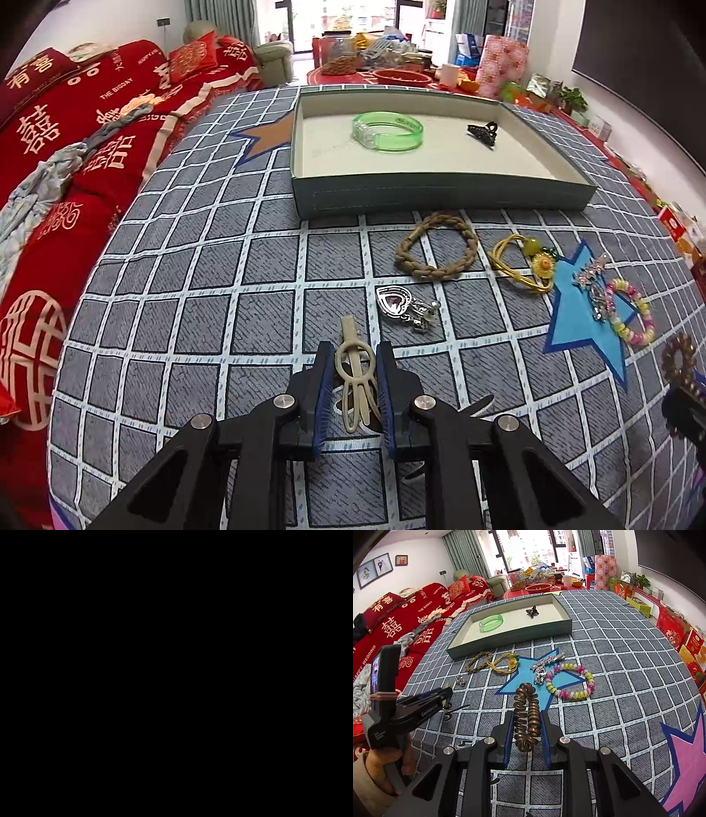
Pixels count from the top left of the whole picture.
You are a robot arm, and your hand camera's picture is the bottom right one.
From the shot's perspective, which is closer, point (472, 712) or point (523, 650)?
point (472, 712)

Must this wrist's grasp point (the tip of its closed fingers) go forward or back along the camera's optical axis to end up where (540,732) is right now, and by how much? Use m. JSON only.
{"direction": "back", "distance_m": 0.026}

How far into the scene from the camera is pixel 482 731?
17.3cm

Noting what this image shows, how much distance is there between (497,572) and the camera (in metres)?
3.24

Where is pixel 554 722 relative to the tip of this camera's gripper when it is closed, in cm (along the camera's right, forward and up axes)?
(3.4, 3.1, -1.5)

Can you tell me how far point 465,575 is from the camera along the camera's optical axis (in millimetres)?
1612

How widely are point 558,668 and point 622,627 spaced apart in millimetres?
219

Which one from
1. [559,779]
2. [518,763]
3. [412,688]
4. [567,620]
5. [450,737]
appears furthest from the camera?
[412,688]

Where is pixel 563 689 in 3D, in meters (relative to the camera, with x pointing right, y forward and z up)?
(0.053, 0.187, -0.011)

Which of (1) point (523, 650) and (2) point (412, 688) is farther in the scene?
(2) point (412, 688)

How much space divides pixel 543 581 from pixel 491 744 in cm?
132.2

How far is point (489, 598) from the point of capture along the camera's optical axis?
2017mm

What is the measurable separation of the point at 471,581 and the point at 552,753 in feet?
9.69

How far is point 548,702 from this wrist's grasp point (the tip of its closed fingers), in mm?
59

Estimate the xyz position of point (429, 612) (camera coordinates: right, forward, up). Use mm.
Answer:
(-1306, 1315, 933)

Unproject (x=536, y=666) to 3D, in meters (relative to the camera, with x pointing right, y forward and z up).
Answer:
(0.018, 0.220, 0.024)

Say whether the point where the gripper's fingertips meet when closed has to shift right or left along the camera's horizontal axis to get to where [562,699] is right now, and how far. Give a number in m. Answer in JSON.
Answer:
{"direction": "right", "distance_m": 0.048}

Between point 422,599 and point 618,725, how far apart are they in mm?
2264

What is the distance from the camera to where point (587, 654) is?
216 millimetres

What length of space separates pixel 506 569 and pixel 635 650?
16.245ft

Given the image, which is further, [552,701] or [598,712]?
[552,701]

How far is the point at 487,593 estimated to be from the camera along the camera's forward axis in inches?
73.60

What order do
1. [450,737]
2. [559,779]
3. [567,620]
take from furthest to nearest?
[567,620], [450,737], [559,779]

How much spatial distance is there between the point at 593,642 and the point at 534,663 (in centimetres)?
12.2

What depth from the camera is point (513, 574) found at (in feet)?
3.49

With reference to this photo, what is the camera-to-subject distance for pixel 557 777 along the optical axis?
117 millimetres

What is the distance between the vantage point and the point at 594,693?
6.74 inches
